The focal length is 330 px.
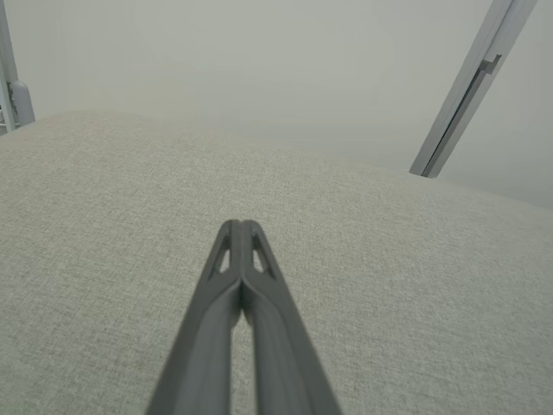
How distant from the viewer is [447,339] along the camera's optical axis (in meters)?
0.220

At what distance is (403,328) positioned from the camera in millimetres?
221

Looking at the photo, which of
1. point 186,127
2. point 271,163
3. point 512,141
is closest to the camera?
point 271,163

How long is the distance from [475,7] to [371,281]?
0.576 meters

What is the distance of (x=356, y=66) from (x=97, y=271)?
604mm

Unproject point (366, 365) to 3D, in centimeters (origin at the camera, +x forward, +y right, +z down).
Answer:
(19.5, 5.3, 9.3)

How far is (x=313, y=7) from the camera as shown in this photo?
59.9cm

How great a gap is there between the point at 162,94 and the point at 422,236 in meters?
0.640

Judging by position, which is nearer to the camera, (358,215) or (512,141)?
(358,215)

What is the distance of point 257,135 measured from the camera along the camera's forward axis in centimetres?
75.4

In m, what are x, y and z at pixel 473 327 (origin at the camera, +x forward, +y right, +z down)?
(0.233, 0.135, 0.083)

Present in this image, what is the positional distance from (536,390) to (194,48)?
71.6 cm

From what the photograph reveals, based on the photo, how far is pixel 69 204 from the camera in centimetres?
25.7

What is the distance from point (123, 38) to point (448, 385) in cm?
79.3

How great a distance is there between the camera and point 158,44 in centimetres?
66.6

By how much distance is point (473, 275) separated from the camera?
27.7 cm

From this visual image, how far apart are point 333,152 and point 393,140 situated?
0.412ft

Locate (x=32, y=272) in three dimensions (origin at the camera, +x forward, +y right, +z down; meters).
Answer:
(0.198, -0.160, 0.043)

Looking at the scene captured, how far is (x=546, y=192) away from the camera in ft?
2.410

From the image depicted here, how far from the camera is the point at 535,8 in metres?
0.560

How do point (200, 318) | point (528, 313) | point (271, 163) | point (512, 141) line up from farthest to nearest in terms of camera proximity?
point (512, 141) > point (271, 163) > point (528, 313) > point (200, 318)

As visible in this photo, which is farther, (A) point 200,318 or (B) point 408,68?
(B) point 408,68

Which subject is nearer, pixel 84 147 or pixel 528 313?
pixel 528 313
